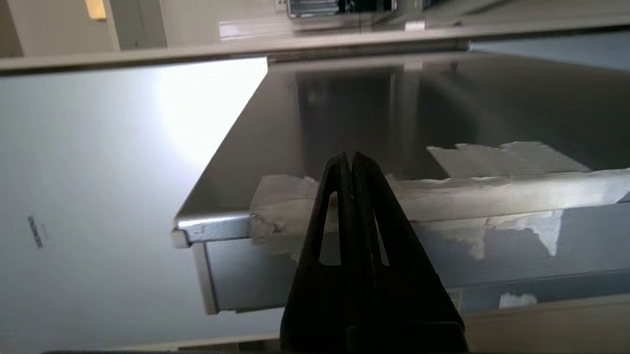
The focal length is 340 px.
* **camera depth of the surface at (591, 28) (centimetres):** 70
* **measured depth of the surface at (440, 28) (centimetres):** 71
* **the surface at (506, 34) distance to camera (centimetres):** 71
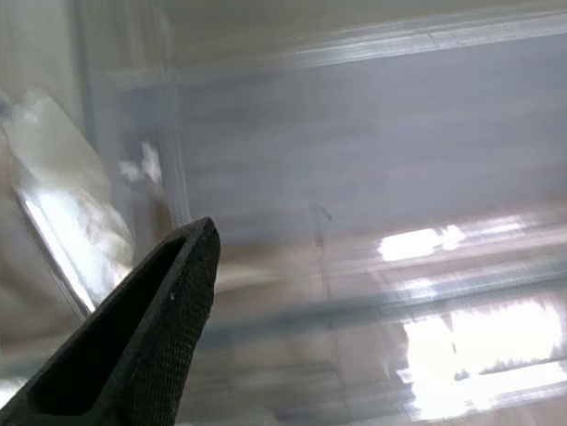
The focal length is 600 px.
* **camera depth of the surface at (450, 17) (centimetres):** 34
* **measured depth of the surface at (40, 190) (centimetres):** 24
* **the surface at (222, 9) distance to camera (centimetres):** 37
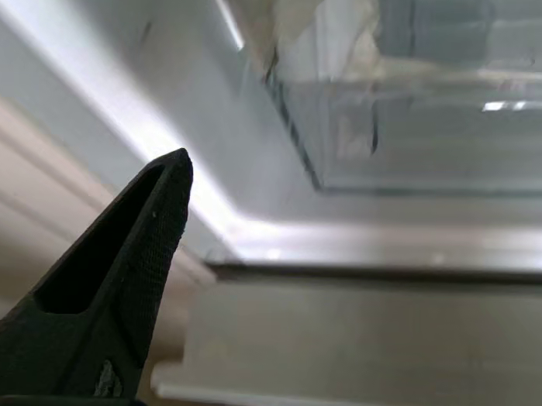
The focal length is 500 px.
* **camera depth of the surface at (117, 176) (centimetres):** 21
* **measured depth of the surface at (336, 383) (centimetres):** 25
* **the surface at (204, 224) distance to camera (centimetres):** 25
